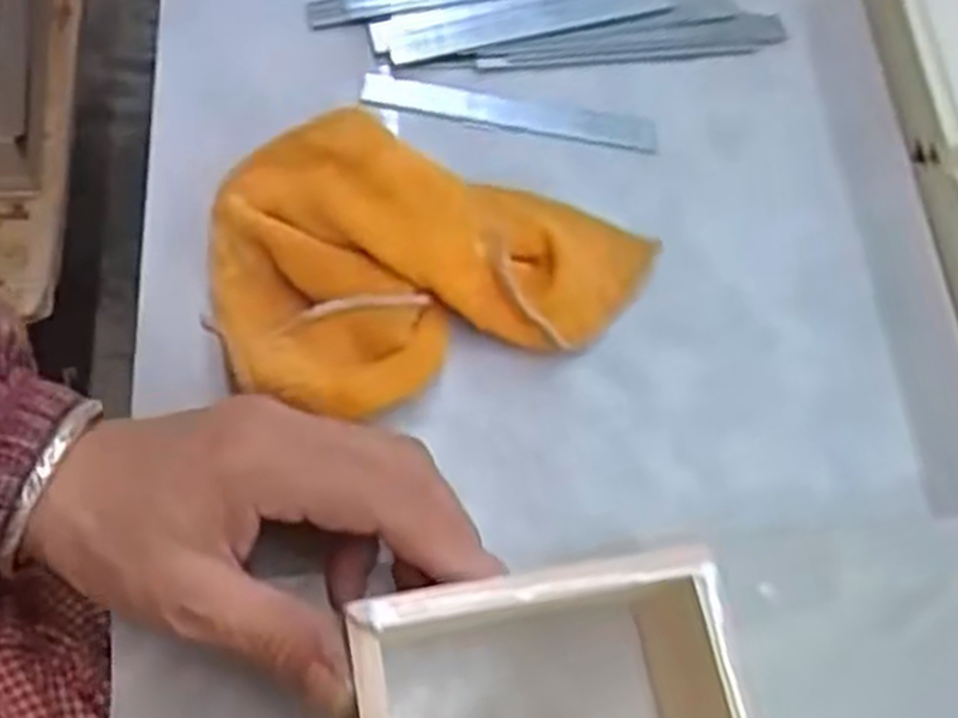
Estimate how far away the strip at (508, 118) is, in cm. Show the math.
Opposite edges: (360, 88), (657, 137)
Physical span ≈ 11.9 cm
Span in pixels = √((657 − 360)² + (137 − 88)²) = 301 px
Focal length ≈ 1010 px
Distance from the camera = focal length × physical span / span in pixels = 1010 × 11.9 / 301 = 39.9 cm
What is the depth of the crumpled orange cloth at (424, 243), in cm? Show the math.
Opposite edges: (208, 252), (658, 252)
Physical span ≈ 15.6 cm
Span in pixels = 658 − 208 = 450 px
Distance from the camera = focal length × physical span / span in pixels = 1010 × 15.6 / 450 = 35.0 cm
